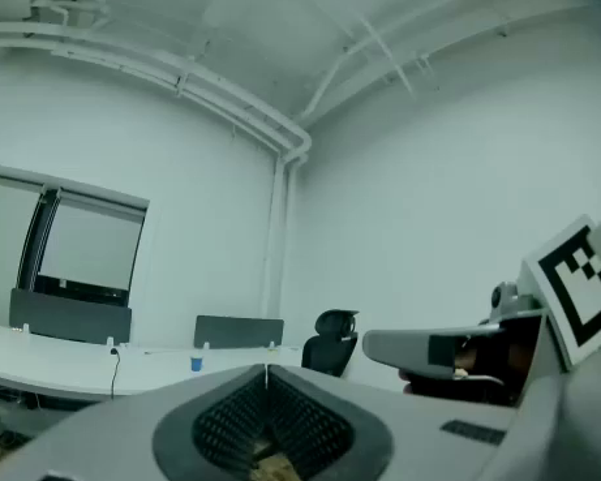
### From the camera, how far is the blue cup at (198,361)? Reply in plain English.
The camera is separated from the blue cup at (198,361) by 30.5 inches.

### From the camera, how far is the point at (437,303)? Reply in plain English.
The camera is separated from the point at (437,303) by 45.1 inches.

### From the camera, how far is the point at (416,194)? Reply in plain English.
The camera is separated from the point at (416,194) by 57.0 inches.

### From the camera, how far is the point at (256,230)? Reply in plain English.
The camera is separated from the point at (256,230) by 72.2 inches.

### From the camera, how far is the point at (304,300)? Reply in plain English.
The camera is separated from the point at (304,300) by 72.7 inches.

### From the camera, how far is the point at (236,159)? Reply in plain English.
The camera is separated from the point at (236,159) by 72.2 inches.

